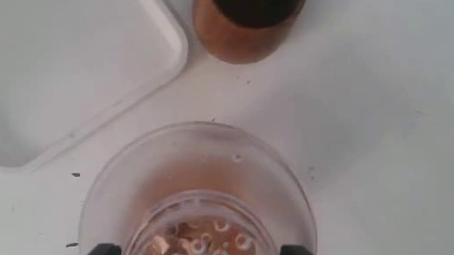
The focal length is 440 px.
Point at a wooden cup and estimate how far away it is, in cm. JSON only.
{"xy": [248, 3], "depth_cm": 31.1}
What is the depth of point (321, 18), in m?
0.34
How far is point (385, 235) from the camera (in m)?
0.34
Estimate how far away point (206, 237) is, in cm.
11.6
